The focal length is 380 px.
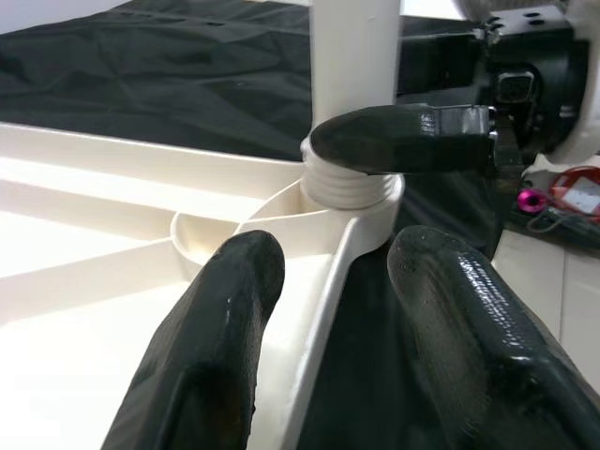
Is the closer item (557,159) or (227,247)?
(227,247)

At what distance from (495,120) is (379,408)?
0.123 meters

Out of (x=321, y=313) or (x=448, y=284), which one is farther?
(x=321, y=313)

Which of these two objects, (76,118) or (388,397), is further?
(76,118)

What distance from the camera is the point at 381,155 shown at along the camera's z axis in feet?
0.504

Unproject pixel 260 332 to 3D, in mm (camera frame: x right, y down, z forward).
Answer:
(-9, 24, 81)

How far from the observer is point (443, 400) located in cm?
7.0

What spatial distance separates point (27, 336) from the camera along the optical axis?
0.569ft

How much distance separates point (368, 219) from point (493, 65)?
0.281ft

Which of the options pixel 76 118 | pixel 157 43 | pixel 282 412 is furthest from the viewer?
pixel 157 43

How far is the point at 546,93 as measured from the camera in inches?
5.76

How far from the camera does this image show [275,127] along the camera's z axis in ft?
1.004

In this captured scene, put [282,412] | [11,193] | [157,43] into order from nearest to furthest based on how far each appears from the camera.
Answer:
[282,412], [11,193], [157,43]

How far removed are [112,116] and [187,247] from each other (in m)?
0.197

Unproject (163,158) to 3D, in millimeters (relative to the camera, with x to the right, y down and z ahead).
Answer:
(-86, -38, 234)

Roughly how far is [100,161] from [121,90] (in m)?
0.144

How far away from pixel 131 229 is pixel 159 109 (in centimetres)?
15.6

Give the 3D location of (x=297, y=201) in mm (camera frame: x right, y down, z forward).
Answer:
(-3, -11, 208)

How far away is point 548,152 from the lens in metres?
0.160

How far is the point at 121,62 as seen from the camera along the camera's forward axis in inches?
15.89

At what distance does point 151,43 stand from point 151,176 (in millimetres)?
283

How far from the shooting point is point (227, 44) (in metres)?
0.445

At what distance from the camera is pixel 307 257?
0.196 meters
